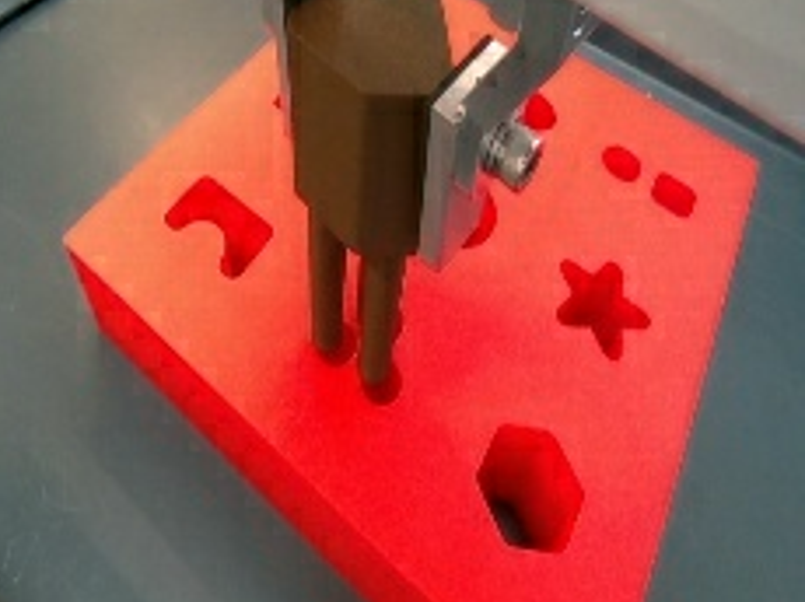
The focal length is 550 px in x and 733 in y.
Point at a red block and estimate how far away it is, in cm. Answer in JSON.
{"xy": [575, 421], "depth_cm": 19.3}
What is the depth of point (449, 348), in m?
0.205
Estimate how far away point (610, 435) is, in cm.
19.1
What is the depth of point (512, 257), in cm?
22.7
